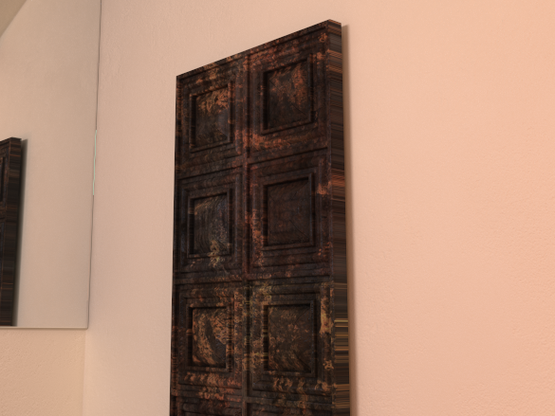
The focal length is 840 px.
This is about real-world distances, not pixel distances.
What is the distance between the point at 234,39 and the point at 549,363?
52.6 inches

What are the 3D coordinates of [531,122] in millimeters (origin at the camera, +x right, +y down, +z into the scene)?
(522, -176, 1756)

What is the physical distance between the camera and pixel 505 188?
1781 mm

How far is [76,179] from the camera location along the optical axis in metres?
2.93

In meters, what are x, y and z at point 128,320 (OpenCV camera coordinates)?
(-0.49, 0.37, 2.73)

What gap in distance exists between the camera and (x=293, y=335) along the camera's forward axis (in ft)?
6.82

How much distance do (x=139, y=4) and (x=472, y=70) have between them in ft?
4.77

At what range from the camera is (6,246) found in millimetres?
2712

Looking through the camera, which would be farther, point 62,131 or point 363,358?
point 62,131

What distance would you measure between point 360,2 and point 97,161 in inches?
49.1

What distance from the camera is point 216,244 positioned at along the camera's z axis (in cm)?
235

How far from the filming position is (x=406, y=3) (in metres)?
2.04

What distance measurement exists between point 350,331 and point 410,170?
0.41 metres

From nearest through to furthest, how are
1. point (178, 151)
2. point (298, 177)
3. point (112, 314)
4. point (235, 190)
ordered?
1. point (298, 177)
2. point (235, 190)
3. point (178, 151)
4. point (112, 314)

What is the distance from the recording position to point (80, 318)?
9.43ft

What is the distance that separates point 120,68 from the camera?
296 cm

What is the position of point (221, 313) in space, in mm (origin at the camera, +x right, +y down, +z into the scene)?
(-154, 288, 2301)

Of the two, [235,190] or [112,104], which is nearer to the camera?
[235,190]

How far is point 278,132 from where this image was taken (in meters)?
2.23

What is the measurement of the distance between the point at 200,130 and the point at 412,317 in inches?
35.0

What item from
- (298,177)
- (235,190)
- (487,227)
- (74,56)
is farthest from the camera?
(74,56)

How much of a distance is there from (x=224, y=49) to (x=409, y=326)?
1.07 meters

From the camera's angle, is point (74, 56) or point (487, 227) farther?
point (74, 56)
